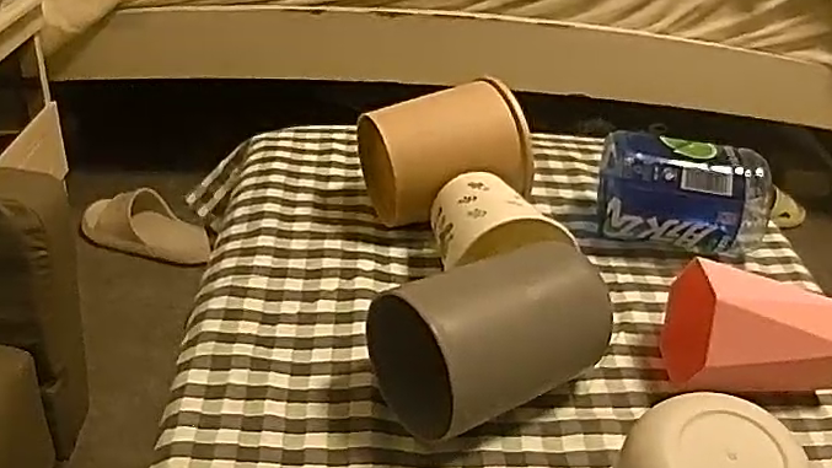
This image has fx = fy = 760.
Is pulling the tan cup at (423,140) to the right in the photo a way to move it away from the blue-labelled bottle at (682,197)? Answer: No
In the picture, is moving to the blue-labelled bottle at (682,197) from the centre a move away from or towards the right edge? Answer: Towards
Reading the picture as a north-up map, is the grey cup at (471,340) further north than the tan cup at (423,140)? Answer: No
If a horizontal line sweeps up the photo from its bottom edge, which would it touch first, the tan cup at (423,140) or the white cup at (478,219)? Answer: The white cup
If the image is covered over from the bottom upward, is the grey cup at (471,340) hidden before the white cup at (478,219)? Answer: Yes
